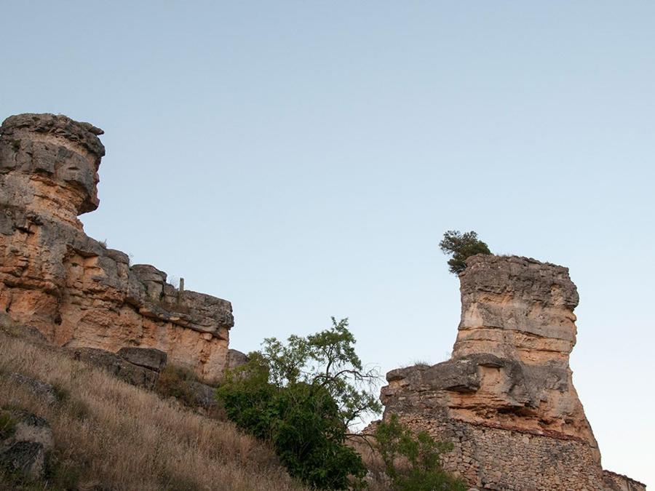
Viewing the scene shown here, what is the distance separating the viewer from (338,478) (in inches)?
500

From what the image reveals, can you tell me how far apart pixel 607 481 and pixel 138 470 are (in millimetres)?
17204

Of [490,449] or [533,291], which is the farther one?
[533,291]

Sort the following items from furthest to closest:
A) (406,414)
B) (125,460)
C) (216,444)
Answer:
(406,414) → (216,444) → (125,460)

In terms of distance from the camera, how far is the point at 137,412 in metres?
12.3

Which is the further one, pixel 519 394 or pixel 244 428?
pixel 519 394

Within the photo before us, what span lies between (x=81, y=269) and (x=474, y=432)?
1137 centimetres

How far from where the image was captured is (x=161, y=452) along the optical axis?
402 inches

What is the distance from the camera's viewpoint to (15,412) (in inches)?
339

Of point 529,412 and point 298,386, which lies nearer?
point 298,386

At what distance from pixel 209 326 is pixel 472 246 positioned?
11809 millimetres

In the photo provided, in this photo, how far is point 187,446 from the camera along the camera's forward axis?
37.5ft

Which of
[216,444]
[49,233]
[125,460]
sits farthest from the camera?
[49,233]

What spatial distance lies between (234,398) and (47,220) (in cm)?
713

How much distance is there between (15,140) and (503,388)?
15136 millimetres

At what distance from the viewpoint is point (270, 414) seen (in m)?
13.6

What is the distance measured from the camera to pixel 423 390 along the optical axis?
69.4 feet

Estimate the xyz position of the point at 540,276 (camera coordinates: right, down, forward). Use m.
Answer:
(7.01, 1.01, 23.70)

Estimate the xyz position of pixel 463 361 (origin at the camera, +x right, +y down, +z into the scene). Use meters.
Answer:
(3.96, 3.38, 20.89)

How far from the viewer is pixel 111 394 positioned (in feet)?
41.6

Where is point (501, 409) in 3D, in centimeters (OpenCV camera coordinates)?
(507, 478, 2094)

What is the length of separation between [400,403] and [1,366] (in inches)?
515

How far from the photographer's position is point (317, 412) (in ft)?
43.9
